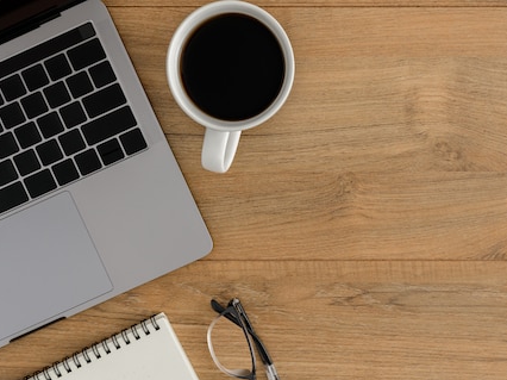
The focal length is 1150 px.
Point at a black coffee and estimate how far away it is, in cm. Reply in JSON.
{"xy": [232, 67], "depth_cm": 82.8}
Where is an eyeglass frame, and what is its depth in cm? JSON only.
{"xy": [251, 378], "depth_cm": 89.2}
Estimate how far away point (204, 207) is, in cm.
88.4
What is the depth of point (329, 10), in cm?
87.3
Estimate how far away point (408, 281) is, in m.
0.896
